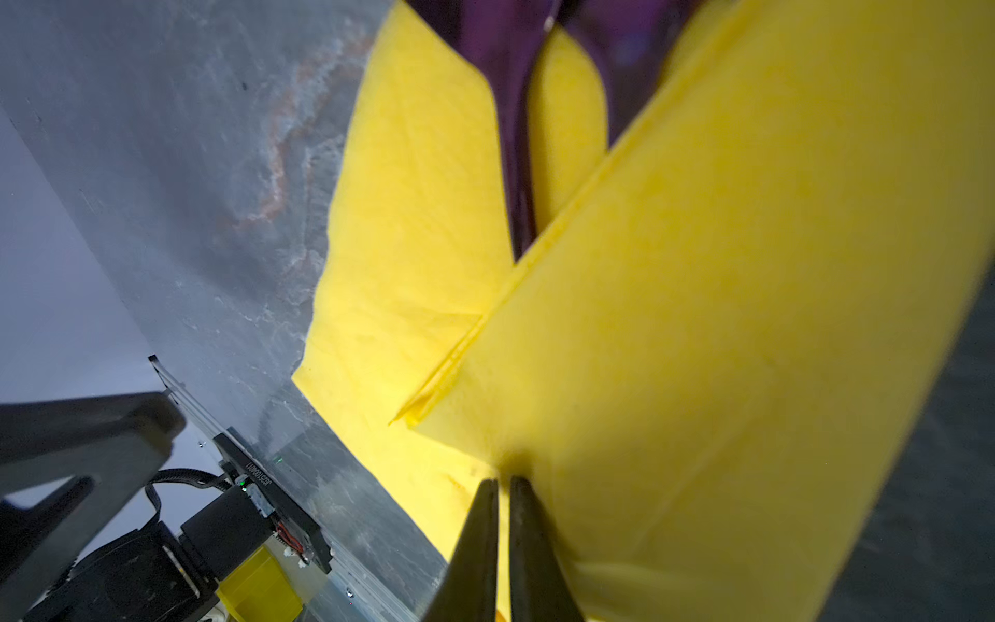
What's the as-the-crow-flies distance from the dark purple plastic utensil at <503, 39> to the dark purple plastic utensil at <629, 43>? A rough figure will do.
18 millimeters

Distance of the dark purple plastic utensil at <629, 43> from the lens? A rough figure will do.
41 millimeters

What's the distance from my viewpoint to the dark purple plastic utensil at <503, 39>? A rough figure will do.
49 millimeters

